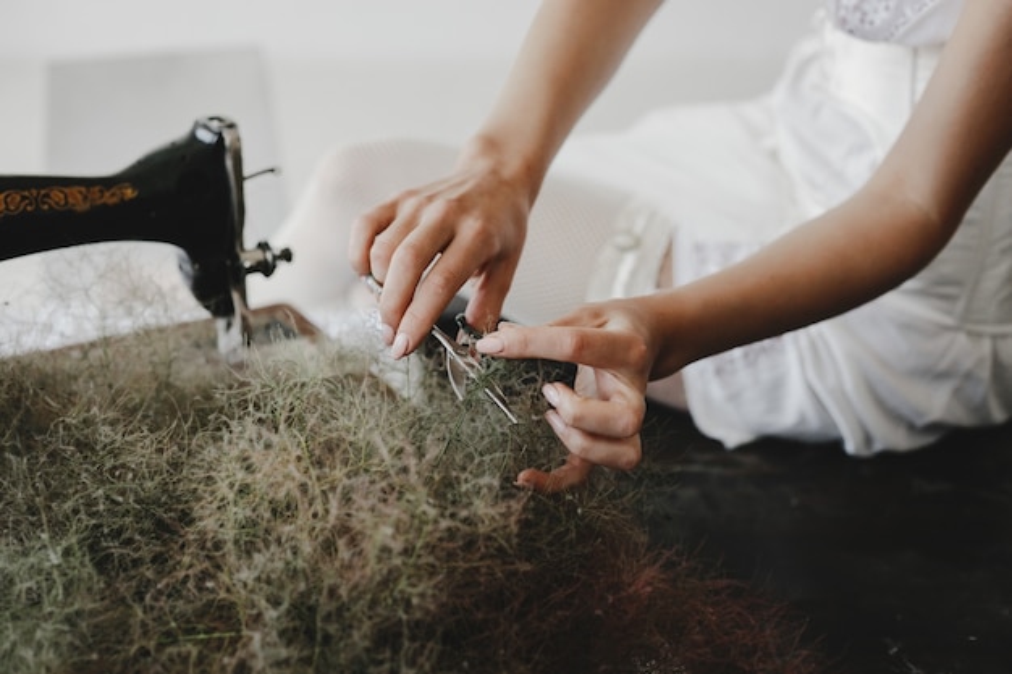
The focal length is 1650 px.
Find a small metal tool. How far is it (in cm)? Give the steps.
Location: (461, 361)
Endpoints: (371, 275), (519, 421)
Span in the image = √((519 − 371)² + (421 − 275)²) = 208 px
Actual span ≈ 12.5 cm
Distance from the camera = focal length × actual span / span in the image = 1650 × 12.5 / 208 = 99.2 cm
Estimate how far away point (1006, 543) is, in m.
1.235
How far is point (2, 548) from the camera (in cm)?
88.9
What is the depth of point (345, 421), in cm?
89.8
